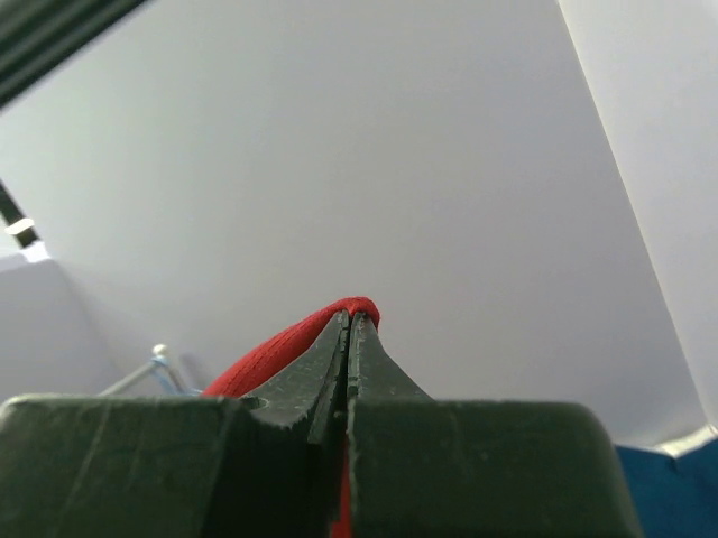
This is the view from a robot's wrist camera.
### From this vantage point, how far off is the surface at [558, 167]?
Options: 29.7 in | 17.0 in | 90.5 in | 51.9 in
29.7 in

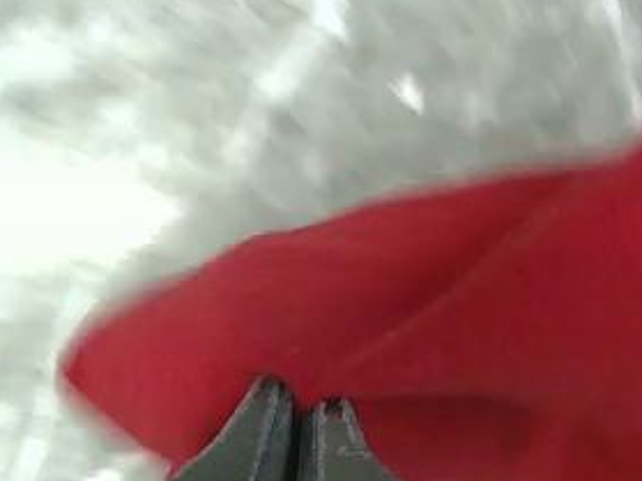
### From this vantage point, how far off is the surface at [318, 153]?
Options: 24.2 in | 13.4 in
13.4 in

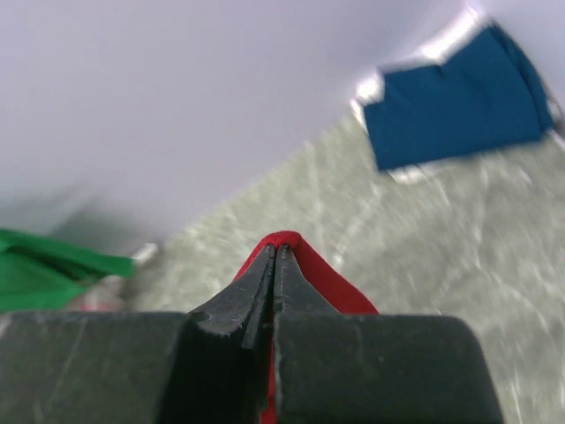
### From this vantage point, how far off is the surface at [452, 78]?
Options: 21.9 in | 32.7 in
21.9 in

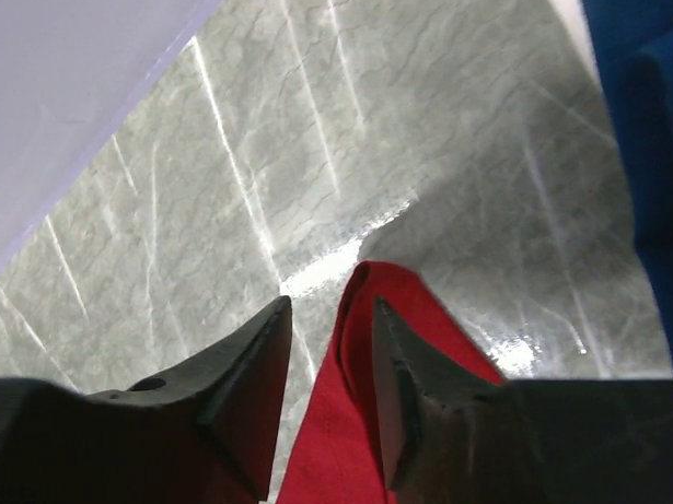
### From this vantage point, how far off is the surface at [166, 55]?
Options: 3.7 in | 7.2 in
7.2 in

